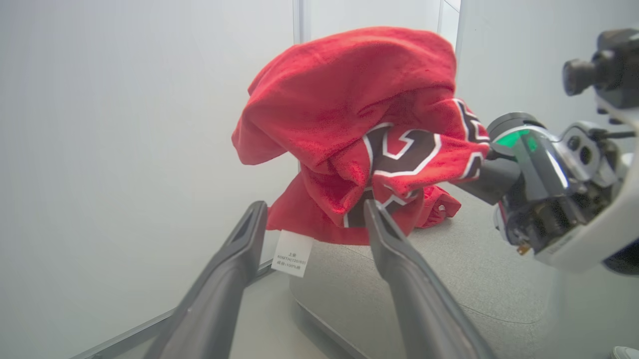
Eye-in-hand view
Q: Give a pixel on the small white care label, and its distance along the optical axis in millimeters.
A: x=292, y=253, 167 millimeters
